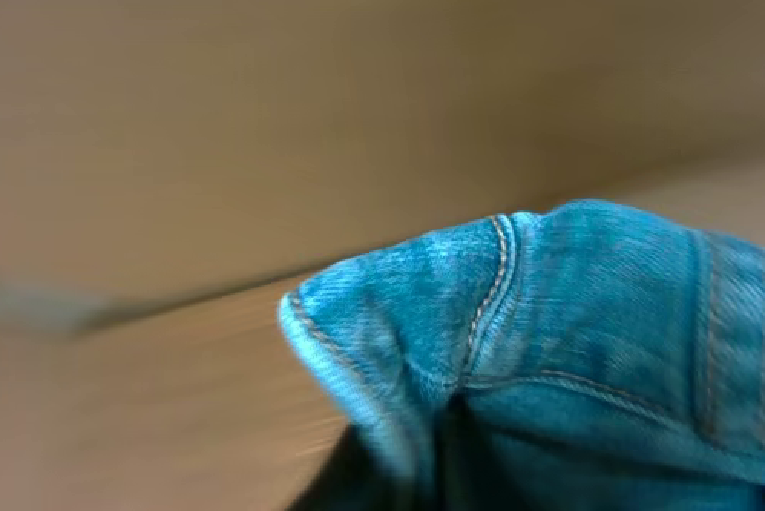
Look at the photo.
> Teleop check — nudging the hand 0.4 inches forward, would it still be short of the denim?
yes
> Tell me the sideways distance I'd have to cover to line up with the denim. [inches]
right 1.6 inches
